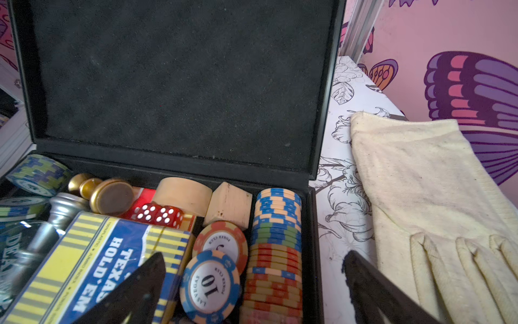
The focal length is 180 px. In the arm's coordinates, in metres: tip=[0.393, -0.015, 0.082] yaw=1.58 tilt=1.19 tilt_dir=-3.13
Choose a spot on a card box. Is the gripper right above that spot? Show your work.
Card box: at (92, 263)
Where the gripper would land: (256, 276)
Offset right in the picture ≈ -0.107 m
Offset up in the picture ≈ 0.004 m
Picture right, in the arm's axes = (cos(yaw), sin(yaw)) = (cos(1.58), sin(1.58)) = (-0.009, 1.000)
Picture up, in the arm's axes = (-sin(yaw), cos(yaw)) = (-1.000, -0.009)
Move = offset right × picture right + offset up × picture up = -0.107 × (-0.009, 1.000) + 0.004 × (-1.000, -0.009) = (-0.003, -0.107) m
New position = tip + move = (0.393, -0.015) + (-0.003, -0.107) = (0.390, -0.122) m
Distance to move = √((-0.003)² + (-0.107)²) = 0.107 m
Lined up (within 0.02 m)? 0.107 ≥ 0.02, so no
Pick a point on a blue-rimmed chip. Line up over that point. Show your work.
Blue-rimmed chip: at (210, 283)
Where the gripper would land: (256, 276)
Offset right in the picture ≈ -0.030 m
Offset up in the picture ≈ -0.004 m
Picture right, in the arm's axes = (cos(yaw), sin(yaw)) = (cos(1.58), sin(1.58)) = (-0.009, 1.000)
Picture up, in the arm's axes = (-sin(yaw), cos(yaw)) = (-1.000, -0.009)
Move = offset right × picture right + offset up × picture up = -0.030 × (-0.009, 1.000) + (-0.004) × (-1.000, -0.009) = (0.004, -0.030) m
New position = tip + move = (0.393, -0.015) + (0.004, -0.030) = (0.397, -0.045) m
Distance to move = √(0.004² + (-0.030)²) = 0.030 m
Already lined up (within 0.02 m)? 0.030 ≥ 0.02, so no
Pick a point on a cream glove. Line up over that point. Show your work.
Cream glove: at (420, 182)
Where the gripper would land: (256, 276)
Offset right in the picture ≈ 0.167 m
Offset up in the picture ≈ 0.081 m
Picture right, in the arm's axes = (cos(yaw), sin(yaw)) = (cos(1.58), sin(1.58)) = (-0.009, 1.000)
Picture up, in the arm's axes = (-sin(yaw), cos(yaw)) = (-1.000, -0.009)
Move = offset right × picture right + offset up × picture up = 0.167 × (-0.009, 1.000) + 0.081 × (-1.000, -0.009) = (-0.083, 0.166) m
New position = tip + move = (0.393, -0.015) + (-0.083, 0.166) = (0.310, 0.151) m
Distance to move = √((-0.083)² + 0.166²) = 0.186 m
Already lined up (within 0.02 m)? 0.186 ≥ 0.02, so no
